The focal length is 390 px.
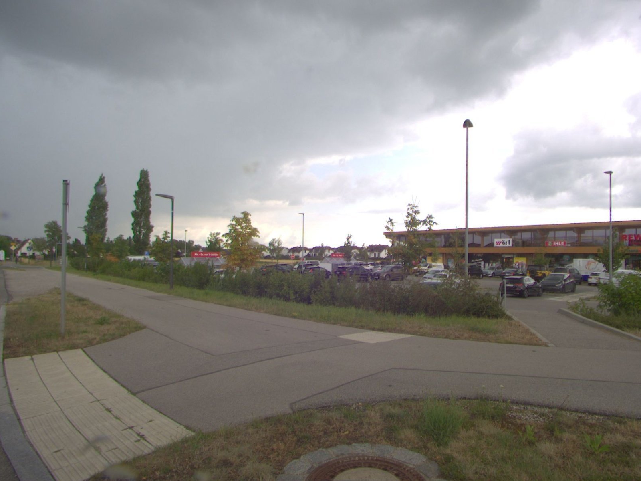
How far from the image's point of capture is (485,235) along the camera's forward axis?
77012mm

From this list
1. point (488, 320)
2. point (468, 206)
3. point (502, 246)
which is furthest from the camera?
point (502, 246)

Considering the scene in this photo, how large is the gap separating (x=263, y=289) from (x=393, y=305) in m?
7.55

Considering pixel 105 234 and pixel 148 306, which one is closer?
pixel 148 306

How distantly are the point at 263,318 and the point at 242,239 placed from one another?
50.8 feet

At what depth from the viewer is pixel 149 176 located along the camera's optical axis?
76.7 meters

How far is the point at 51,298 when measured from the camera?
13.2m

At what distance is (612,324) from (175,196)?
1632cm

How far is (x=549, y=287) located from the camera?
2949 centimetres

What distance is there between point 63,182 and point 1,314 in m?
4.37

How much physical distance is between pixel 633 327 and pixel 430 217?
7.92 m

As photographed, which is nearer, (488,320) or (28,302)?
(488,320)

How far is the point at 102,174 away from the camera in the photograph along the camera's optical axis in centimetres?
7224

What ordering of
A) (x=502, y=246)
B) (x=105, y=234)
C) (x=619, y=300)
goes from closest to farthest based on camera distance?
(x=619, y=300)
(x=502, y=246)
(x=105, y=234)

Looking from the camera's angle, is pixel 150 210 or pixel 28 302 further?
pixel 150 210

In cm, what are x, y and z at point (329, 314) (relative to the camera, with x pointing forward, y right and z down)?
(944, 22, 171)

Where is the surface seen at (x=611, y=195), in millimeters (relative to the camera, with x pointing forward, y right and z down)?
(25558, 19777, -2927)

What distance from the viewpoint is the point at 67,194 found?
721cm

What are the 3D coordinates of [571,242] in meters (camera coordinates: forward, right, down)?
(63.61, 42.13, 0.27)

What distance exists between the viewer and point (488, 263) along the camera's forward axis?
220 feet

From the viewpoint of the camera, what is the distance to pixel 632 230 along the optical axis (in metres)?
57.1

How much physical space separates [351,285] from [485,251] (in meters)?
58.2

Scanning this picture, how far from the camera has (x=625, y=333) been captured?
7499mm
